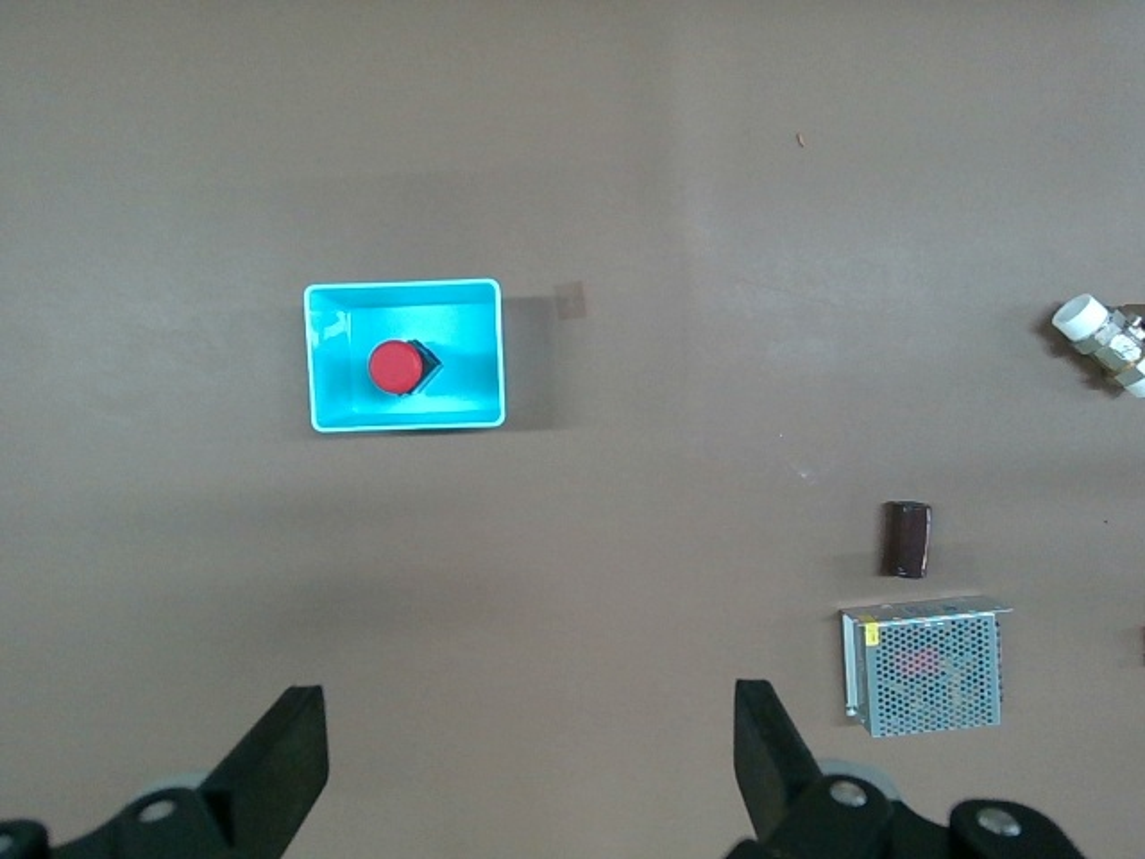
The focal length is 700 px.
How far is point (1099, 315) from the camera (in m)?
0.547
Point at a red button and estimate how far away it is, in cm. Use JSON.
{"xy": [396, 362], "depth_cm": 49.9}
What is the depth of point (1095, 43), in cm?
55.9
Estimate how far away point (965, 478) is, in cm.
59.0
